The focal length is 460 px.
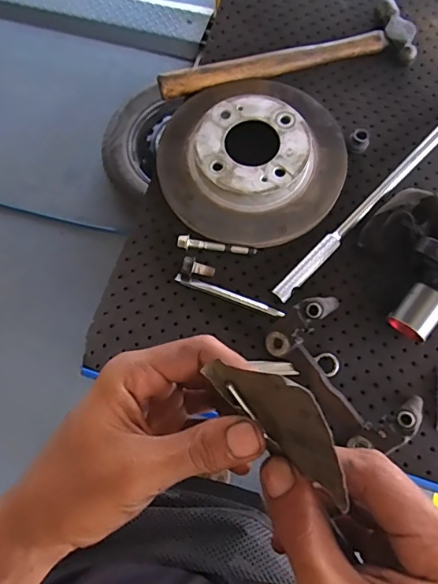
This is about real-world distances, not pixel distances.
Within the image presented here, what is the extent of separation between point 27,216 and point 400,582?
1664 millimetres

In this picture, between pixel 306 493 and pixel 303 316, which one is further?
pixel 303 316

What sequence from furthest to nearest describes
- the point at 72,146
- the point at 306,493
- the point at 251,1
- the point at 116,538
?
the point at 72,146, the point at 251,1, the point at 116,538, the point at 306,493

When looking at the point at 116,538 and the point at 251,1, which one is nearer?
the point at 116,538

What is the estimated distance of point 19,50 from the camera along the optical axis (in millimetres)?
1948

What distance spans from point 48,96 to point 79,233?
24.90 inches

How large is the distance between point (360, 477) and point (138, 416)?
0.365ft

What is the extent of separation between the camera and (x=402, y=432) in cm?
43.5

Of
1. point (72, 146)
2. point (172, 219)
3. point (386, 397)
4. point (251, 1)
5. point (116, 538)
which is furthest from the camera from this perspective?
point (72, 146)

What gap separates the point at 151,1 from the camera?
202.9 centimetres

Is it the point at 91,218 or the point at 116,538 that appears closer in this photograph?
the point at 116,538

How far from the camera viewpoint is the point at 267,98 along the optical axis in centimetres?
56.3

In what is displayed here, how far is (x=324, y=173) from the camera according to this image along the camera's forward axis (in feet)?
1.817

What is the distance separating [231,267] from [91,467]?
0.344m

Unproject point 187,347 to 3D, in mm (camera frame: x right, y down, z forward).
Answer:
(-16, 29, 240)

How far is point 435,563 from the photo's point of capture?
184 mm

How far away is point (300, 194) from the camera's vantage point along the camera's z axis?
0.547 m

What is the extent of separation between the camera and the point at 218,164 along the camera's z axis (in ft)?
1.755

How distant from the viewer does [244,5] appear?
2.117ft

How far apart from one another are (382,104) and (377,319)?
0.291 meters

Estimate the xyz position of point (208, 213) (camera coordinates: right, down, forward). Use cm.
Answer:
(-1.3, -9.3, 54.8)

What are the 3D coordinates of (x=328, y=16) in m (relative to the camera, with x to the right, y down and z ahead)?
(0.153, -0.388, 0.650)

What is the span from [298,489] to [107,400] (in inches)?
4.04
